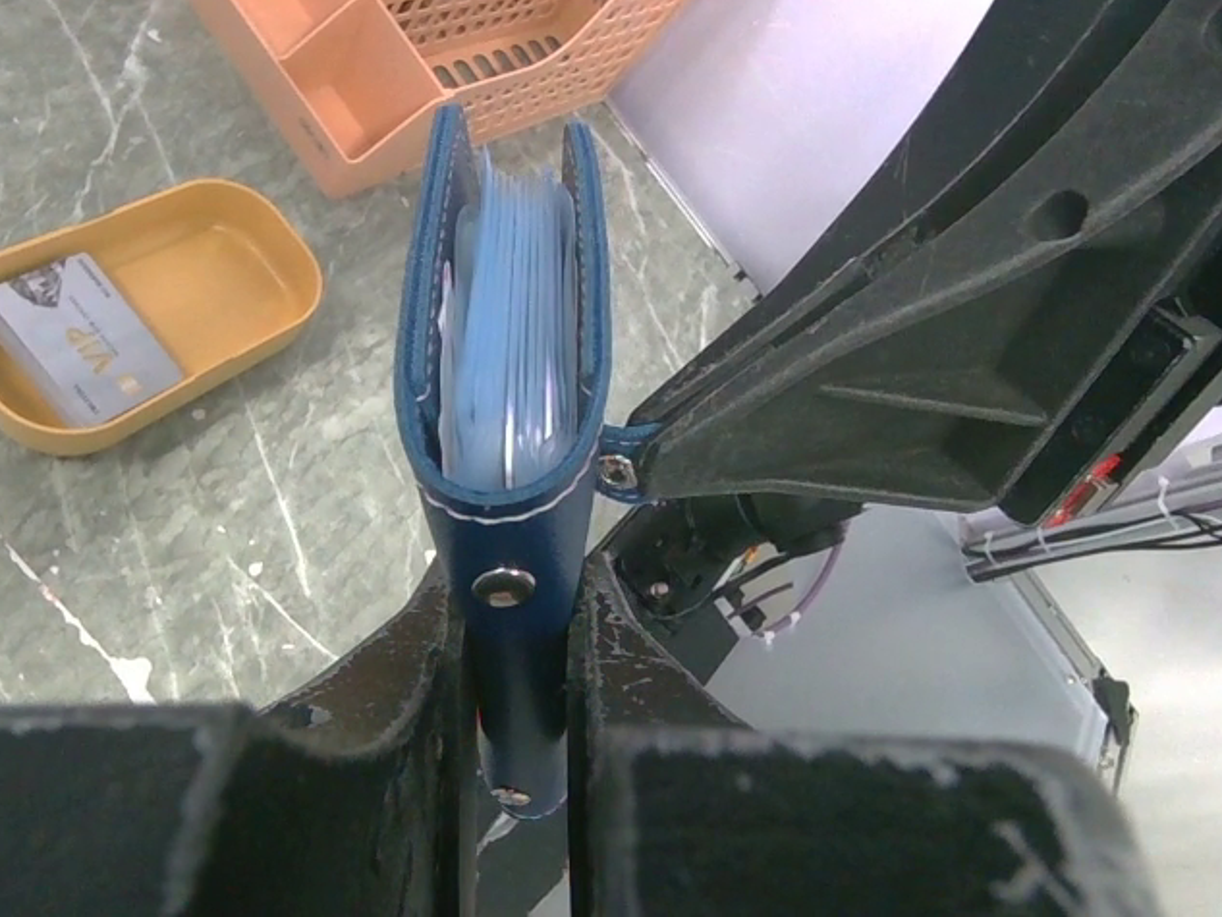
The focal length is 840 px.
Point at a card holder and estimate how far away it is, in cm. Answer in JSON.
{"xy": [510, 531], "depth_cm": 8.4}
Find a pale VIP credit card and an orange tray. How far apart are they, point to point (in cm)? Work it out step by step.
Pale VIP credit card: pixel (55, 313), depth ≈ 42.5 cm
Orange tray: pixel (197, 250), depth ≈ 50.1 cm
Difference across the image ≈ 6.5 cm
Depth difference = 50.1 - 42.5 = 7.6 cm
Total distance = sqrt(difference across the image^2 + depth difference^2) = sqrt(6.5^2 + 7.6^2) = 10.0 cm
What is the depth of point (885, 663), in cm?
72.1
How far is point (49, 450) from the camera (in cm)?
41.6
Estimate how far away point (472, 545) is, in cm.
8.7
